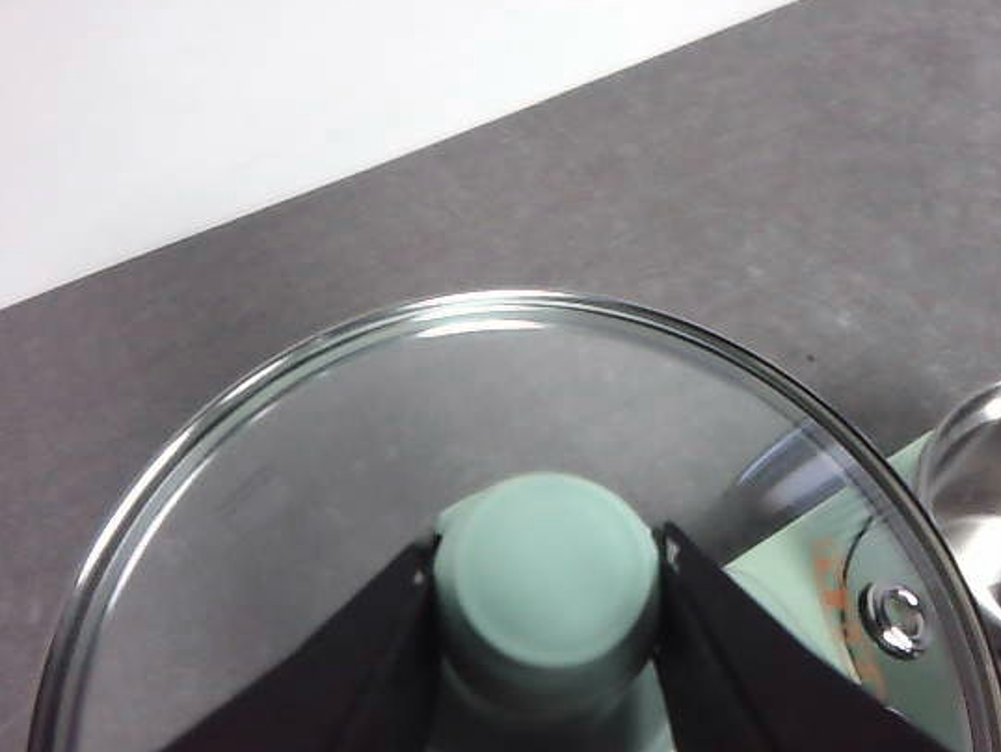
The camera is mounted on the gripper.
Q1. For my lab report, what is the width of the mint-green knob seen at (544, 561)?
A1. ~2.7 centimetres

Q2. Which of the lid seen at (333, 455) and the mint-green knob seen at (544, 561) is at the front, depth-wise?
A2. the mint-green knob

